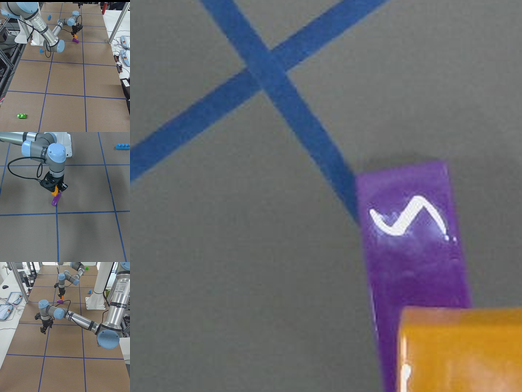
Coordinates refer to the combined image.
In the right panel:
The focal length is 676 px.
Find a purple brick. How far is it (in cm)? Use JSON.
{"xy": [414, 243], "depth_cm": 21.2}
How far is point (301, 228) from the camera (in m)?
0.24
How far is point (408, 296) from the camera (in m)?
0.21
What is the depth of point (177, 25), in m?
0.24
